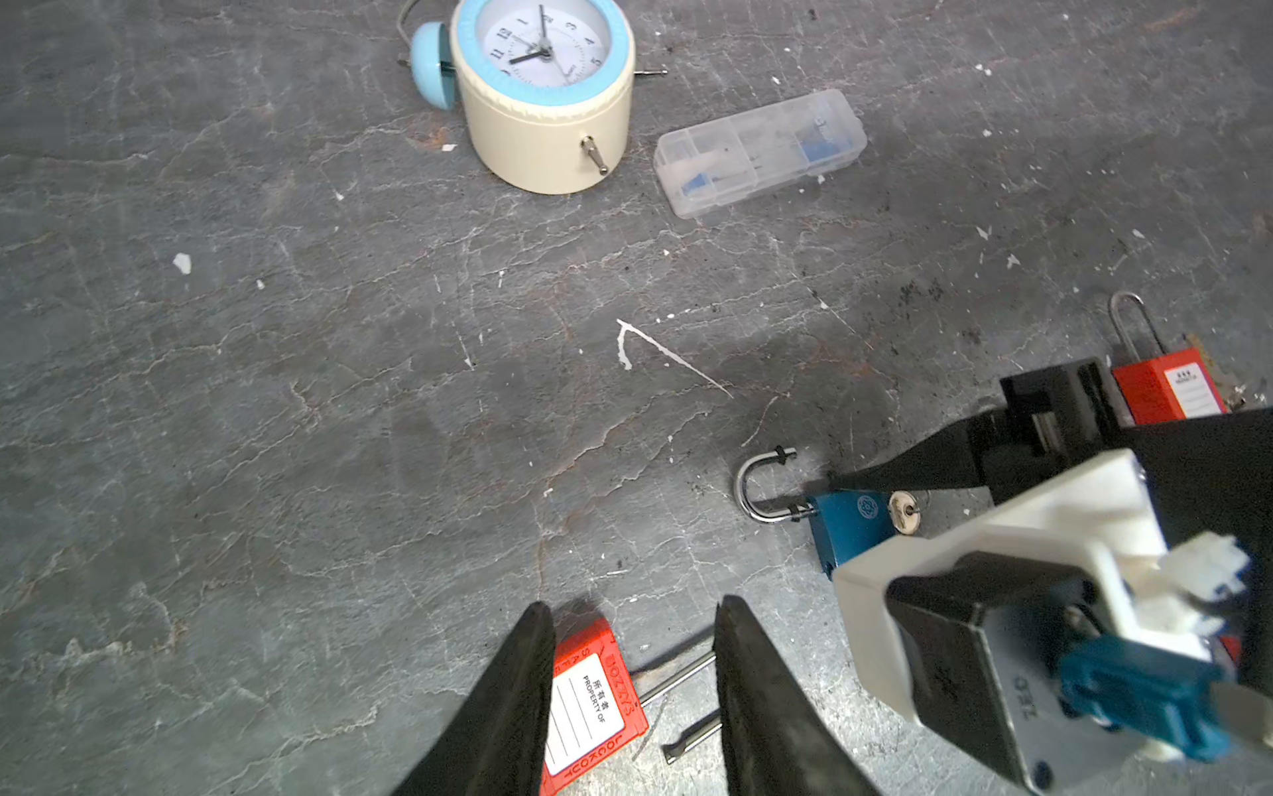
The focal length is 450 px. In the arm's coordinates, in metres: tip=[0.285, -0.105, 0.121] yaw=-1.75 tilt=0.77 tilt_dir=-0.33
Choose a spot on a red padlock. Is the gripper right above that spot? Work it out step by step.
Red padlock: pixel (591, 704)
Where the gripper would land: (595, 576)
Error right in the picture ≈ -0.003 m
Error up in the picture ≈ -0.040 m
Picture right, in the arm's axes = (cos(yaw), sin(yaw)) = (cos(-1.75), sin(-1.75)) = (-0.178, -0.984)
Picture up, in the arm's axes = (-sin(yaw), cos(yaw)) = (0.984, -0.178)
Move = error right × picture right + error up × picture up = -0.003 × (-0.178, -0.984) + (-0.040) × (0.984, -0.178) = (-0.039, 0.010) m
Goal = tip + move = (0.285, -0.105) + (-0.039, 0.010) = (0.246, -0.095) m
Distance to move = √((-0.039)² + 0.010²) = 0.040 m
Lined up (within 0.02 m)? 0.040 ≥ 0.02, so no
